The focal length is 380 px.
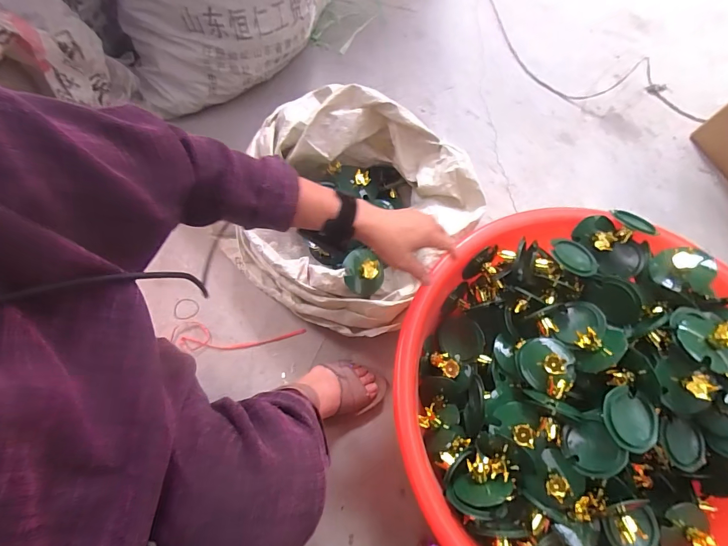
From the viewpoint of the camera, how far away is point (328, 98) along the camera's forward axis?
64.8 cm

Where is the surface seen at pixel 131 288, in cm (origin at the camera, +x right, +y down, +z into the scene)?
(-16.0, 1.0, 26.1)

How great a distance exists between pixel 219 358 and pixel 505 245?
539 millimetres

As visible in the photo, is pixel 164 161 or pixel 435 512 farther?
pixel 435 512

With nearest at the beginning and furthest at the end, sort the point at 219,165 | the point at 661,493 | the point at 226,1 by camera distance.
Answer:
the point at 219,165
the point at 661,493
the point at 226,1

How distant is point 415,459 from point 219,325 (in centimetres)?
43.2

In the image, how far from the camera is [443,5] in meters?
1.075

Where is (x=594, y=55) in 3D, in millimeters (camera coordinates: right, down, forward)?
(659, -624, 1083)

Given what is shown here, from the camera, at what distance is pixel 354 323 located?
0.640m

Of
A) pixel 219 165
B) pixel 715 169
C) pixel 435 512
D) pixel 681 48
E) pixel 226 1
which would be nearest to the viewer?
pixel 219 165

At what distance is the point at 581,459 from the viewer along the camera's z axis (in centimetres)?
48.4

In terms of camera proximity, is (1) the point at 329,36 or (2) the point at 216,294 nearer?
(2) the point at 216,294

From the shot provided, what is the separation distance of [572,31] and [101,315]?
4.576 ft

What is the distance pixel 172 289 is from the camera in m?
0.732

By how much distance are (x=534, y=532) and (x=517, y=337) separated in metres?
0.253

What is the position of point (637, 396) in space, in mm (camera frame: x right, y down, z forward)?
(347, 157, 481)

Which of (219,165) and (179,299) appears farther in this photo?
(179,299)

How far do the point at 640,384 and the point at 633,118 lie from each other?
2.562 feet

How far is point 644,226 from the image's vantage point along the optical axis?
1.936 ft

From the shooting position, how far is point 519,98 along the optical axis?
3.151 ft

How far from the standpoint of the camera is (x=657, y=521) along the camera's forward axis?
530 millimetres

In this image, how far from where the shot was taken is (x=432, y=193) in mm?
647

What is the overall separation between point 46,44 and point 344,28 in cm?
68.9
